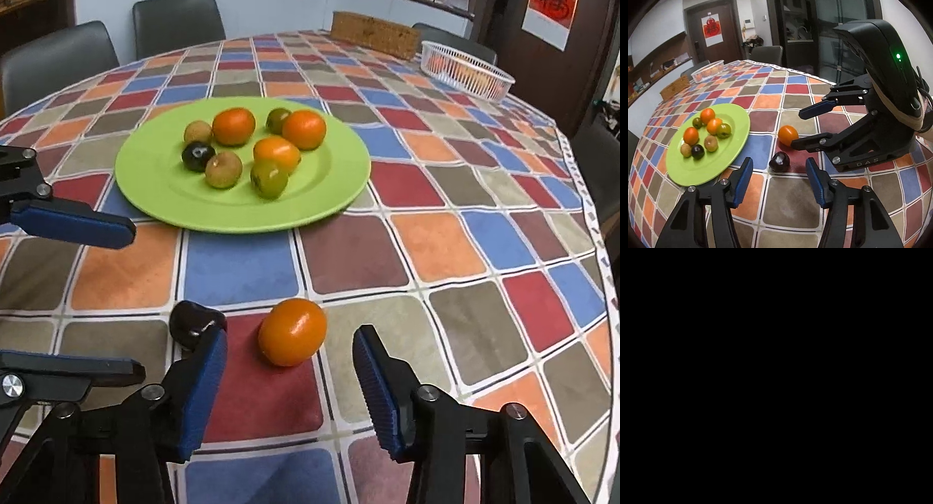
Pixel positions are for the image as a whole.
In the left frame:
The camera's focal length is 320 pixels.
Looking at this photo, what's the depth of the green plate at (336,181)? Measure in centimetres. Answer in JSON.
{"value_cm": 24.2}

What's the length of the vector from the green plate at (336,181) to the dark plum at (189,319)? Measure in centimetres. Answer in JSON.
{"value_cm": 15.5}

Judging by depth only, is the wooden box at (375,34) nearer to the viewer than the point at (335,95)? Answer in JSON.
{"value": false}

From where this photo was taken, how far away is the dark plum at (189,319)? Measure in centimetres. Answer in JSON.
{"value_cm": 14.2}

